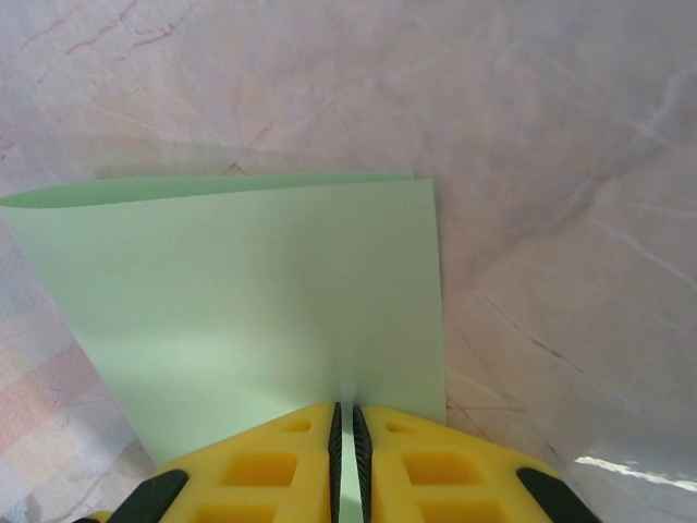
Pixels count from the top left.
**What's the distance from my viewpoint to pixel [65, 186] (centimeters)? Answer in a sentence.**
The camera sees pixel [65, 186] at a depth of 9.8 centimeters.

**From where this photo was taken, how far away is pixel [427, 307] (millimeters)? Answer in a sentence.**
Along the camera's viewing axis, pixel [427, 307] is 71 millimeters out.

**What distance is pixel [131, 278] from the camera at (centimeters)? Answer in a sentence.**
The estimated depth of pixel [131, 278] from the camera is 9.8 centimeters.

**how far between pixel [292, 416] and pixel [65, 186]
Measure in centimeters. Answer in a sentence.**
Pixel [65, 186] lies at a distance from pixel [292, 416] of about 7.4 centimeters.

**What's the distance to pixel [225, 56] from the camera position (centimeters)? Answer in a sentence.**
Relative to the camera, pixel [225, 56] sits at a depth of 6.7 centimeters.

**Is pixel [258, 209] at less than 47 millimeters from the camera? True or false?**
False

